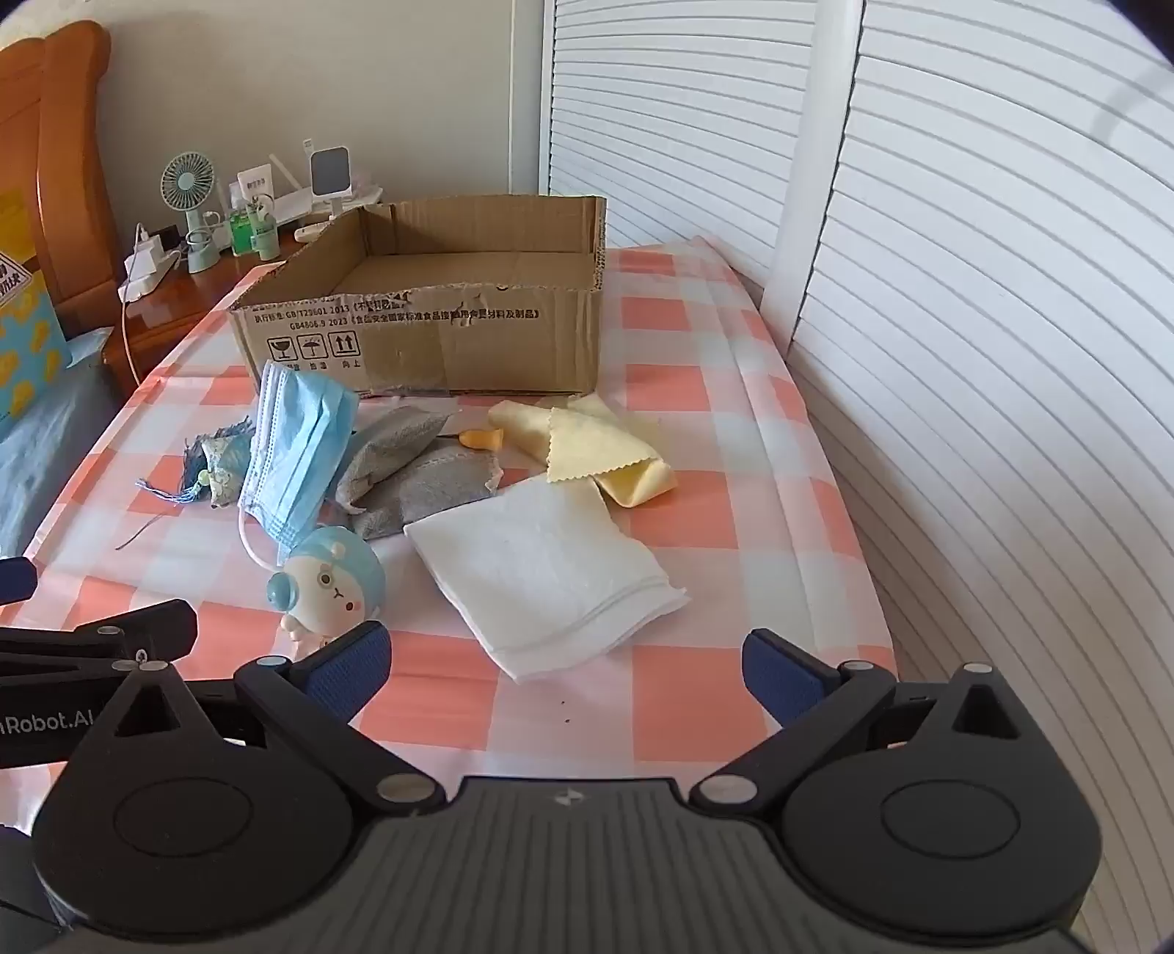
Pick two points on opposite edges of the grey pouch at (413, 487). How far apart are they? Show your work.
Actual span ≈ 7.5 cm
Edges: (362, 508), (494, 455)
Apparent span = √((494 − 362)² + (508 − 455)²) = 142 px
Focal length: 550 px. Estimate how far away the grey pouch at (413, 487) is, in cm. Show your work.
Depth = focal length × actual span ÷ apparent span = 550 × 7.5 ÷ 142 = 29.0 cm
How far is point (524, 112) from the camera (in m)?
0.891
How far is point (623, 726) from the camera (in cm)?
20.3
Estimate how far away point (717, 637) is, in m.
0.234
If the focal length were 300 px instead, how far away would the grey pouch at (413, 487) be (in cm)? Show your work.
Depth = focal length × actual span ÷ apparent span = 300 × 7.5 ÷ 142 = 15.8 cm
